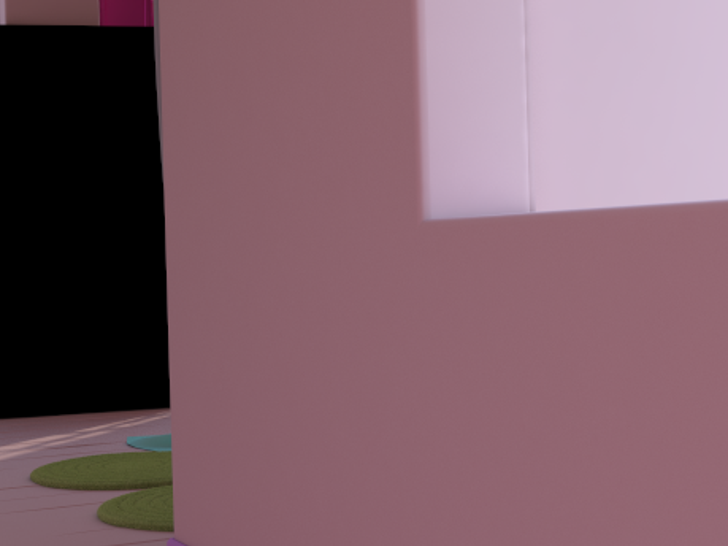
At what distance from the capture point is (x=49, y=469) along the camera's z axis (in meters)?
5.63

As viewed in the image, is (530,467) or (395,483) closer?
(530,467)

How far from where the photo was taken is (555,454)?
7.09 ft

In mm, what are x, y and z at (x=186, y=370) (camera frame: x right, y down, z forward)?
(-461, 253, 3657)

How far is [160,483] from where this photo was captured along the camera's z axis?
17.4 ft

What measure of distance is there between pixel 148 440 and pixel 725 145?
13.1 feet

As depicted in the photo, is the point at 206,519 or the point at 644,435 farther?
the point at 206,519

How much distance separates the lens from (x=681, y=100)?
9.44ft

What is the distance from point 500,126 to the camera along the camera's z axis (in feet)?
8.50

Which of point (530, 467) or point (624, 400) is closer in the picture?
point (624, 400)

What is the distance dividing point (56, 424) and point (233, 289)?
4252 millimetres

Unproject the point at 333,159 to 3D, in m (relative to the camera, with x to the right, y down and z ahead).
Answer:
(-0.06, -0.23, 2.83)

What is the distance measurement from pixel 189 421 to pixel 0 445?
3232mm

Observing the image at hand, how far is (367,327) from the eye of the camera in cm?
272

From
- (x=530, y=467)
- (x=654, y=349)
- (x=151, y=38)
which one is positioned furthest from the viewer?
(x=151, y=38)

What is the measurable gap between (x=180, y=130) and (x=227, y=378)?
685 mm

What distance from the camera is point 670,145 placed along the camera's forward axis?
2.86 metres

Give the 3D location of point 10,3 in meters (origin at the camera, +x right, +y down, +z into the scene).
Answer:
(-2.03, -1.54, 8.05)

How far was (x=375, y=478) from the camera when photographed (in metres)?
2.71

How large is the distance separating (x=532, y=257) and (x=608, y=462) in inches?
13.8

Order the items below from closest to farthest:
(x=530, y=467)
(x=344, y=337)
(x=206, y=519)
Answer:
1. (x=530, y=467)
2. (x=344, y=337)
3. (x=206, y=519)

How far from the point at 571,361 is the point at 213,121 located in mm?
1559

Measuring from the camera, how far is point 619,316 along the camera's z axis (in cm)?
201
